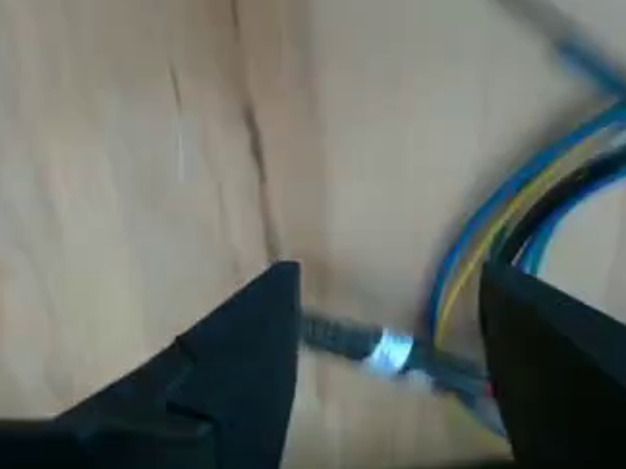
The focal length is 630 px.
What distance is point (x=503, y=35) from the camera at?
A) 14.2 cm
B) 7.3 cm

A)

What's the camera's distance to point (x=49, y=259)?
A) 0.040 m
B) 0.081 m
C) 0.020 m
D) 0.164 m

D)

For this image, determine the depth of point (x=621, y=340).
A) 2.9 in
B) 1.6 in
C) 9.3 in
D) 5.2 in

A)

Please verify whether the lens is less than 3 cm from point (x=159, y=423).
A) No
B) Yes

A)

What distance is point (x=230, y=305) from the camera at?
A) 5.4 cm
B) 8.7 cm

B)

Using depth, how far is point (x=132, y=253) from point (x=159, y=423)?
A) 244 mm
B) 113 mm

B)

